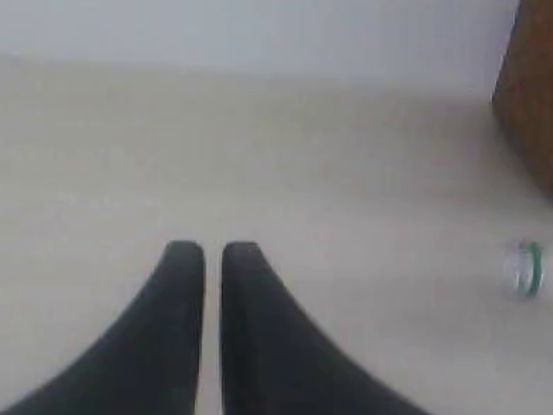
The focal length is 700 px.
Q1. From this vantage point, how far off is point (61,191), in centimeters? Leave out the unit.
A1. 49

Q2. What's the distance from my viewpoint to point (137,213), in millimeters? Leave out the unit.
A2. 479

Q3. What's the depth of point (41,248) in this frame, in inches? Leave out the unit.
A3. 17

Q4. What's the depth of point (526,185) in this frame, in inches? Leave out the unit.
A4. 22

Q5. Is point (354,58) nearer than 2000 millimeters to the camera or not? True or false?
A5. true

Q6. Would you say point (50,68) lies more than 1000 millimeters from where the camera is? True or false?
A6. false

